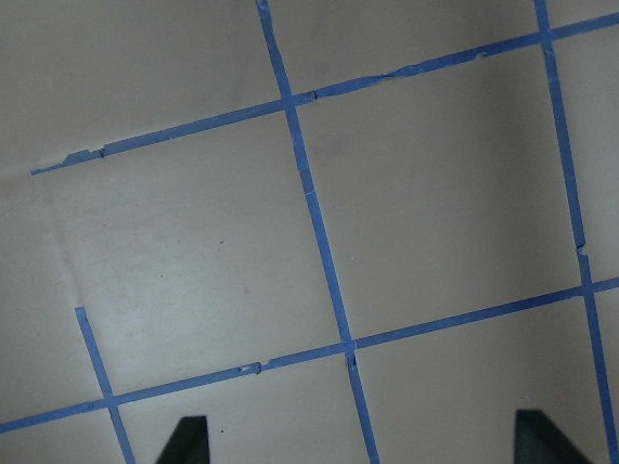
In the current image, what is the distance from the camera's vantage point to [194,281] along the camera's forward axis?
19.21 inches

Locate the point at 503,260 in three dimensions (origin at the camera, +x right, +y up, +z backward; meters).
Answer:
(0.186, -0.028, -0.478)

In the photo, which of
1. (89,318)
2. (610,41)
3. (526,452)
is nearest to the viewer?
(526,452)

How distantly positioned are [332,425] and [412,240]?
0.678 ft

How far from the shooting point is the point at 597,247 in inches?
18.66

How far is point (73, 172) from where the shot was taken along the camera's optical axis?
1.557ft

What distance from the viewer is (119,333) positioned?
1.635 ft

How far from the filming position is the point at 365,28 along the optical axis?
17.61 inches

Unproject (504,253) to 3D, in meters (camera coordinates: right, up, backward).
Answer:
(0.186, -0.020, -0.476)

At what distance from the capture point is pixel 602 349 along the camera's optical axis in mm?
491

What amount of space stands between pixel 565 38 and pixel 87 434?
597 mm

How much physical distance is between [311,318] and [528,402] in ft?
0.778

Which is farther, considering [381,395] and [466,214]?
[381,395]

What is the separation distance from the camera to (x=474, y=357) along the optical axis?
1.620ft

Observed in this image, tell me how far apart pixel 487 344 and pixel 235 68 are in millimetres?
354

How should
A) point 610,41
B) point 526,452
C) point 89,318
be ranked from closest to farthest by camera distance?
point 526,452 → point 610,41 → point 89,318

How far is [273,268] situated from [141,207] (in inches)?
5.38

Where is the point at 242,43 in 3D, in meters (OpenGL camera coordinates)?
(-0.059, 0.167, -0.452)

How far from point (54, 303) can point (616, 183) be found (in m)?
0.547

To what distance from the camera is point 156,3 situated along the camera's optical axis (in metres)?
0.448

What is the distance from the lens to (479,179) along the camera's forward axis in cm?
46.6

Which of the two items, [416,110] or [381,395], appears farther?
[381,395]

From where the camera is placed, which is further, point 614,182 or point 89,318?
point 89,318
